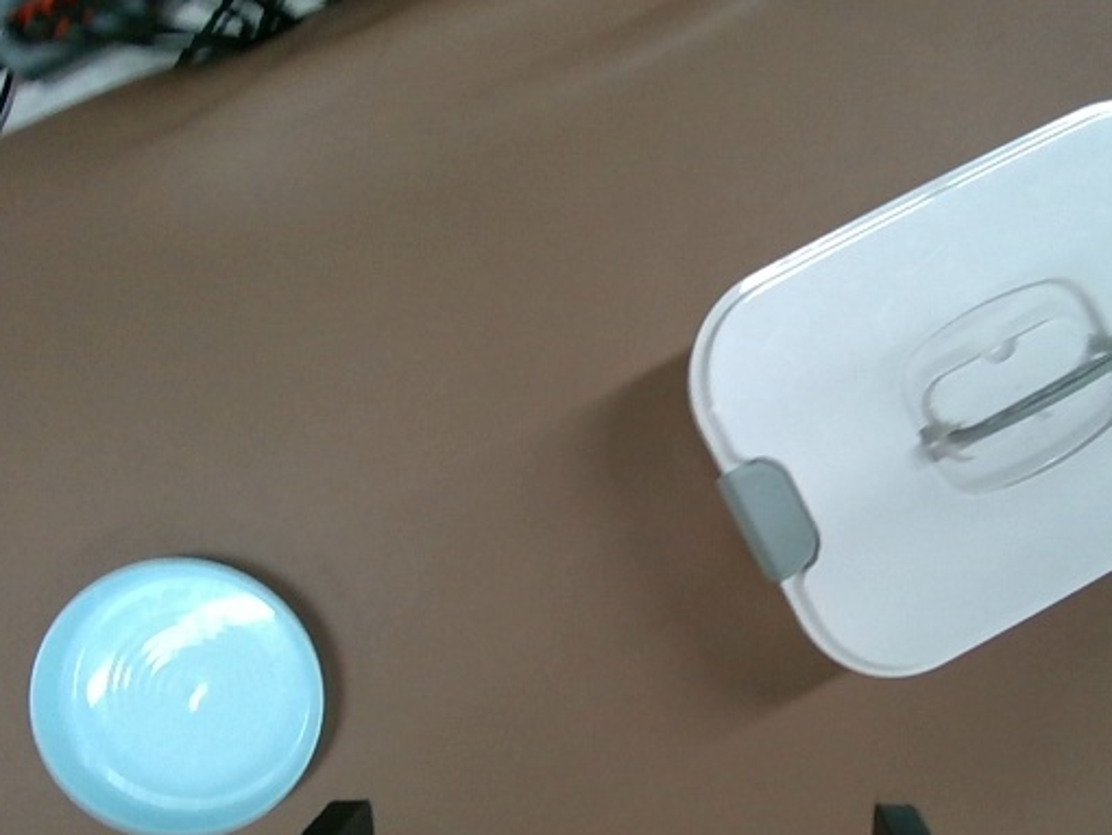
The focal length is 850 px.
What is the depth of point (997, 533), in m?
0.472
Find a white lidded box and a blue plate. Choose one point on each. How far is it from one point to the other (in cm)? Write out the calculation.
White lidded box: at (997, 546), depth ≈ 47.3 cm
Blue plate: at (175, 696), depth ≈ 56.4 cm
Difference in the image plane ≈ 52.7 cm
Depth difference = 56.4 - 47.3 = 9.1 cm
Total distance = √(difference in the image plane² + depth difference²) = √(52.7² + 9.1²) = 53.5 cm
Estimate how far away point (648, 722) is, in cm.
60.7
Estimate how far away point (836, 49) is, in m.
0.598
